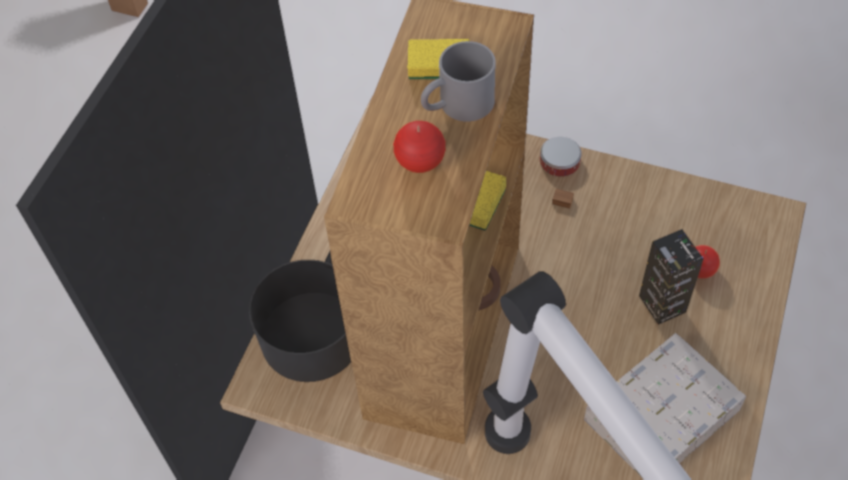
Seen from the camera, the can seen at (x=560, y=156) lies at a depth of 228 centimeters.
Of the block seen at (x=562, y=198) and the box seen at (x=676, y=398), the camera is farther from the block.
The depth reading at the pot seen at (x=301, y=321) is 211 centimeters.
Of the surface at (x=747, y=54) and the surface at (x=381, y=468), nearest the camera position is the surface at (x=381, y=468).
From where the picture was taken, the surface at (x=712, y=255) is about 210 centimeters away.
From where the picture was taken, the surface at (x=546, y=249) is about 219 centimeters away.
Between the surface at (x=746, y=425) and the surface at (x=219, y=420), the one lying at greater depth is the surface at (x=219, y=420).
